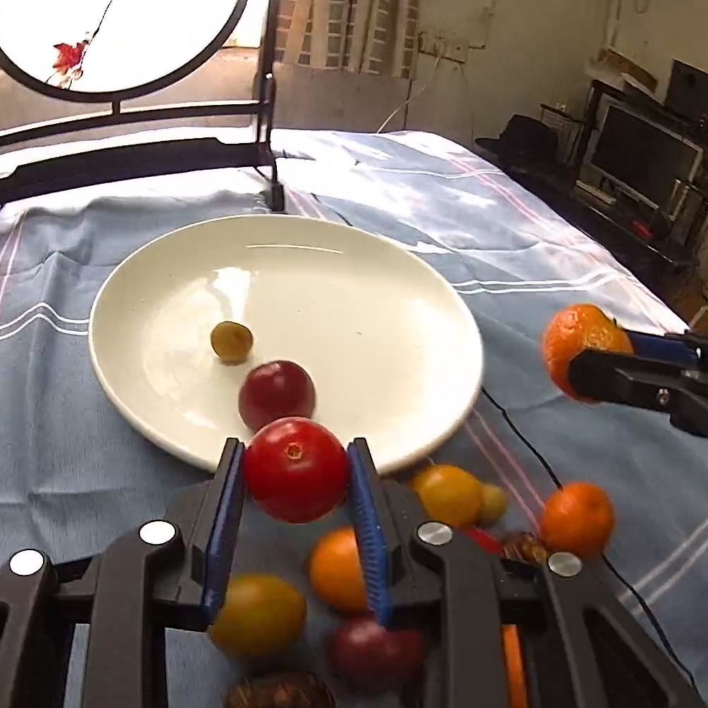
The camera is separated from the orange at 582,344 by 137 mm.
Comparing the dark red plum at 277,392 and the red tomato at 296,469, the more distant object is the dark red plum.
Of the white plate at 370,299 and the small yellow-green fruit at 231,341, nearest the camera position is the small yellow-green fruit.
